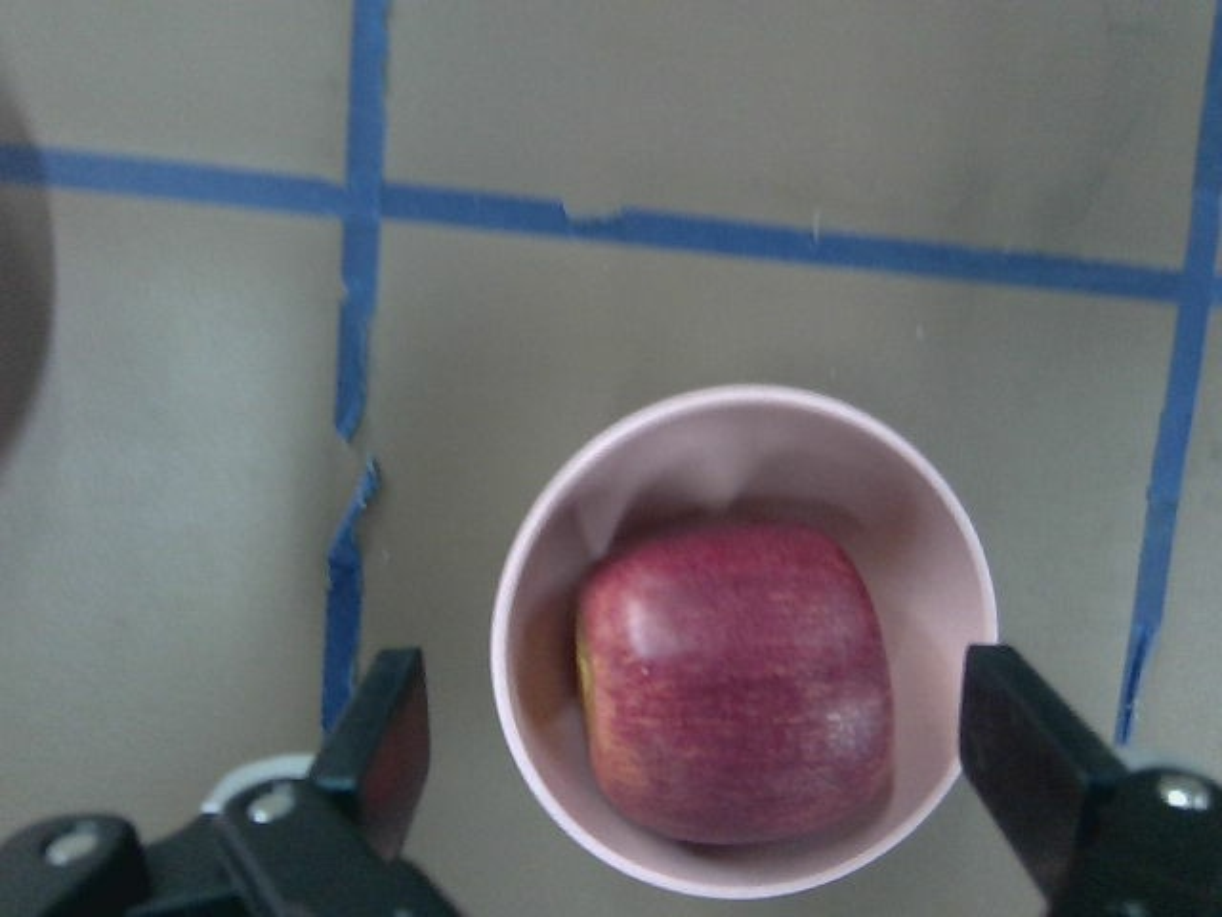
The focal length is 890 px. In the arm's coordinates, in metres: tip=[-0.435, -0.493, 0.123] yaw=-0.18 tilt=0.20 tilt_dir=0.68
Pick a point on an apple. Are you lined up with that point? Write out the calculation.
Apple: pixel (736, 681)
Where the gripper would land: (651, 607)
Offset right in the image ~ 0.019 m
Offset up in the image ~ -0.017 m
Image right, in the arm's axes = (cos(yaw), sin(yaw)) = (cos(-0.18), sin(-0.18)) = (0.984, -0.179)
Image up, in the arm's axes = (-sin(yaw), cos(yaw)) = (0.179, 0.984)
Move = offset right * image right + offset up * image up = 0.019 * (0.984, -0.179) + (-0.017) * (0.179, 0.984) = (0.016, -0.020) m
Goal = tip + move = (-0.435, -0.493) + (0.016, -0.020) = (-0.419, -0.513) m
Length of the move = sqrt(0.016**2 + (-0.020)**2) = 0.026 m
Lined up (within 0.02 m)? 0.026 >= 0.02, so no
